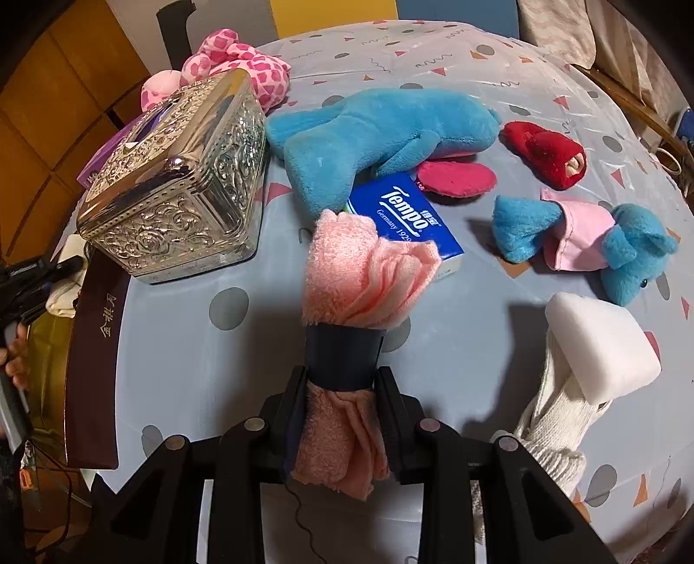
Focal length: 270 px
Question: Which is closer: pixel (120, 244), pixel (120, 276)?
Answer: Pixel (120, 244), it seems.

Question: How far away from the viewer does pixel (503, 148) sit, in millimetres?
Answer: Approximately 184 mm.

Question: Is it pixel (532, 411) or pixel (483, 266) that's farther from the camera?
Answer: It would be pixel (483, 266).

